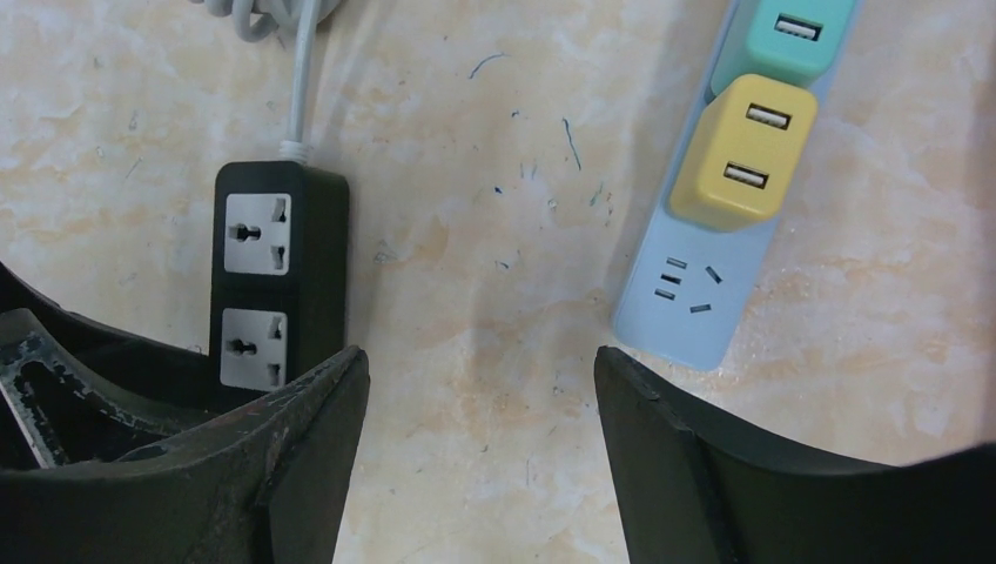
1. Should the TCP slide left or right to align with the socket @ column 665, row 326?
right
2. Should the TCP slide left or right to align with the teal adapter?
right
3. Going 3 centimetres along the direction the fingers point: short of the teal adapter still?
Yep
